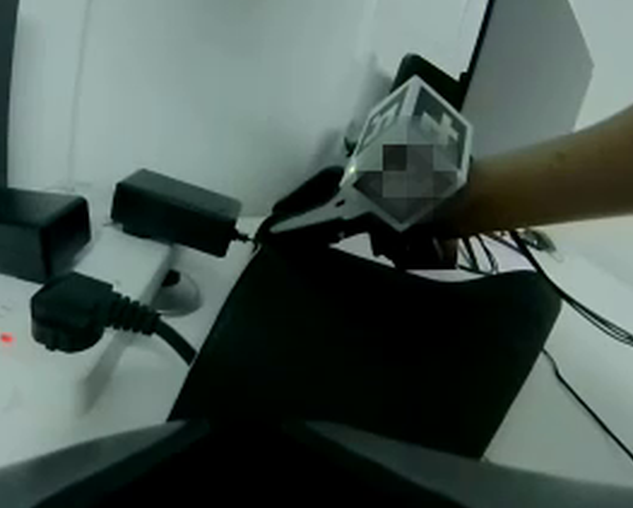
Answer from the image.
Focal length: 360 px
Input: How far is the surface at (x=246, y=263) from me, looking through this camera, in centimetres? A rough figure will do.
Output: 33 centimetres
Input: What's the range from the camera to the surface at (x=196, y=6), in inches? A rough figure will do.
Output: 13 inches
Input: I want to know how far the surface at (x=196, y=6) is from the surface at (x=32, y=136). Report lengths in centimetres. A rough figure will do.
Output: 23 centimetres
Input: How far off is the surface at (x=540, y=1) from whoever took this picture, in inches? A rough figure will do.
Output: 17 inches
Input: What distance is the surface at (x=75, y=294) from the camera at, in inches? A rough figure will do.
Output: 5 inches
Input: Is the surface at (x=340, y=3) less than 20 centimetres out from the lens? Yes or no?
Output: no
